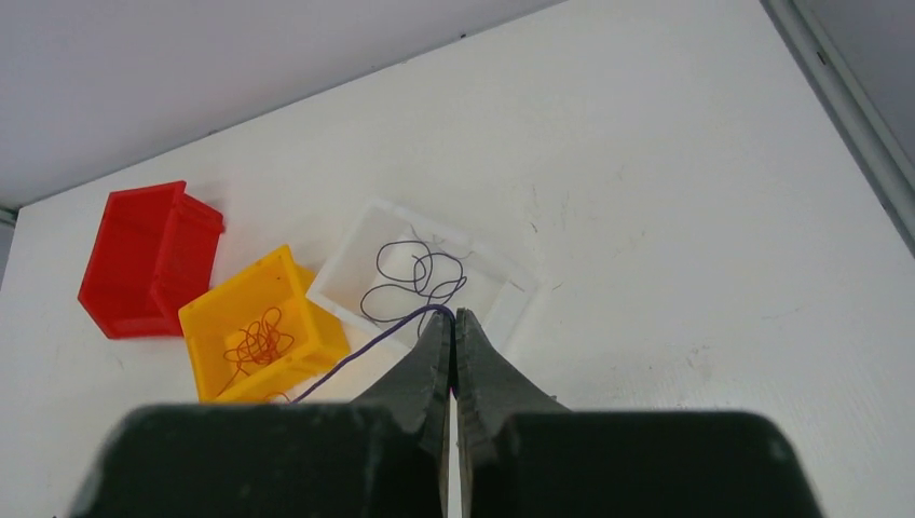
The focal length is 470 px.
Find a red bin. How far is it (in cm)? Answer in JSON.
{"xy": [132, 280], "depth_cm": 59.4}
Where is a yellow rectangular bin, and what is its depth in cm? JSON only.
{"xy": [264, 339], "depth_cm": 53.0}
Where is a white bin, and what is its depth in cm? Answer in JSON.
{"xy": [341, 291], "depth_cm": 47.6}
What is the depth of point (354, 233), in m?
0.46
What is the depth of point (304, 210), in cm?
58.6
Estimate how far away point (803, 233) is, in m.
0.41
